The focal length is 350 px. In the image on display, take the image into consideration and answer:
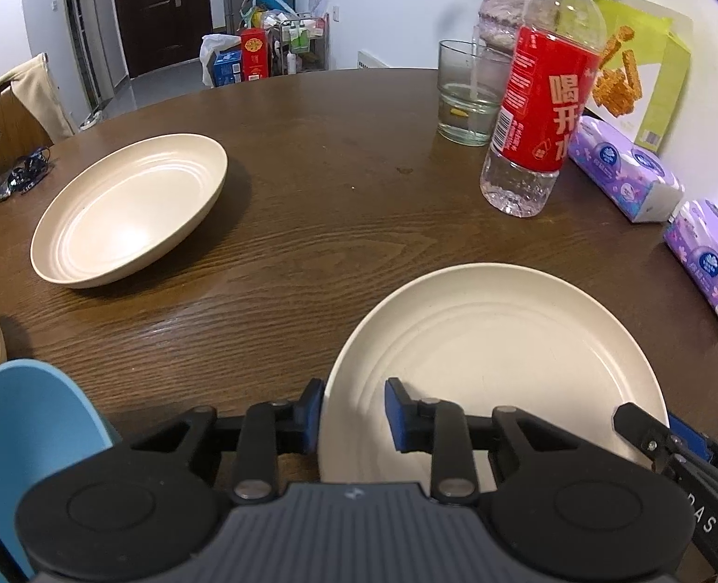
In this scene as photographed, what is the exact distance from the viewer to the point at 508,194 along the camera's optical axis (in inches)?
10.57

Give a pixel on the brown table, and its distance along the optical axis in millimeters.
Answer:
(311, 179), 296 millimeters

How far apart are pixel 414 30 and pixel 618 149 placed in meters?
0.826

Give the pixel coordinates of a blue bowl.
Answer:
(37,411)

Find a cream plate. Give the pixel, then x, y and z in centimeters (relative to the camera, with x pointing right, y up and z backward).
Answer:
(498, 346), at (8.0, -3.1, -18.6)

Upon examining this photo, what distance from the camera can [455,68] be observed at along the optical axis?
29.9 centimetres

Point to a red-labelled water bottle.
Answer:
(540,109)

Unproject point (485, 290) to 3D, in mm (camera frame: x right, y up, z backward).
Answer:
(75, 1, -197)

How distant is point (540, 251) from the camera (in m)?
0.254

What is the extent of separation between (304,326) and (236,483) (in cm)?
14.5

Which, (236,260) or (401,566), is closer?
(401,566)

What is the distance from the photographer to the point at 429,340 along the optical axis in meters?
0.184

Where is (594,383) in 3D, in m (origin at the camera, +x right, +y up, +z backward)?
(0.143, -0.055, -0.170)

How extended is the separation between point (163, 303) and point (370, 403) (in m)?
0.153

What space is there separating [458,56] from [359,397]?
32.7cm

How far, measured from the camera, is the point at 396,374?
0.559 ft

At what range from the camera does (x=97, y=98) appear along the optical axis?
8.509ft

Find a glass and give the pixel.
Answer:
[465, 104]

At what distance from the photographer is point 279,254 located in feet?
0.780

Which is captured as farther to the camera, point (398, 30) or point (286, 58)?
point (286, 58)

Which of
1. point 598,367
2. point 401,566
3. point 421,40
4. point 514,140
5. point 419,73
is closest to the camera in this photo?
point 401,566

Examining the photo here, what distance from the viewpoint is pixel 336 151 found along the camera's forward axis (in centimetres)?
32.8
